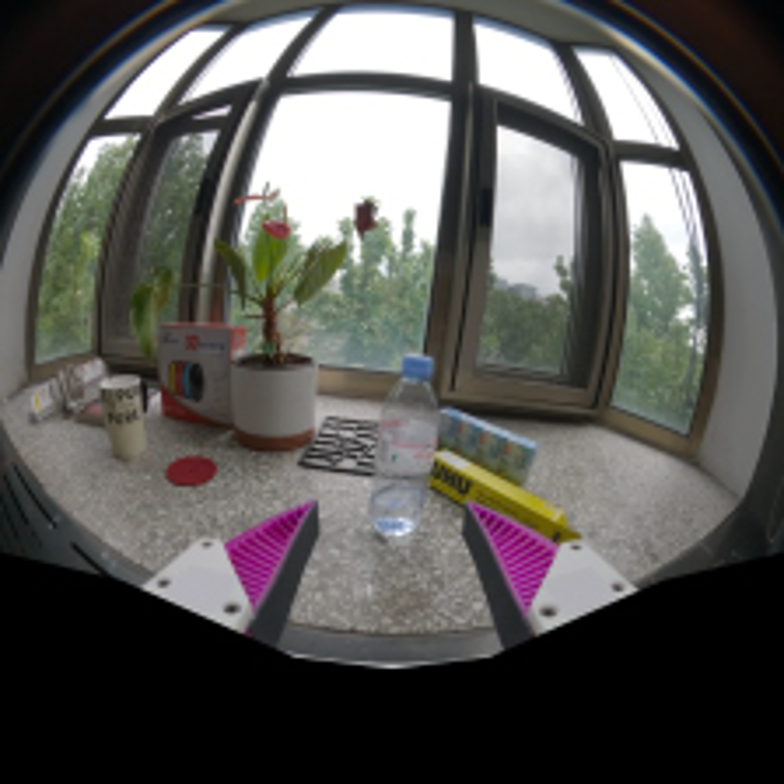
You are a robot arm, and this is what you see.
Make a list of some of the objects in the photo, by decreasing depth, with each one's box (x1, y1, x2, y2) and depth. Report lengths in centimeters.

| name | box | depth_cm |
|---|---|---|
| red and white box | [158, 322, 245, 427] | 53.2 |
| white plant pot | [231, 354, 318, 452] | 48.9 |
| green potted plant | [130, 206, 346, 452] | 48.3 |
| blue tissue pack | [438, 410, 536, 486] | 47.0 |
| yellow glue box | [430, 452, 581, 542] | 42.9 |
| red round coaster | [168, 455, 217, 486] | 38.9 |
| clear plastic water bottle | [371, 354, 441, 539] | 30.5 |

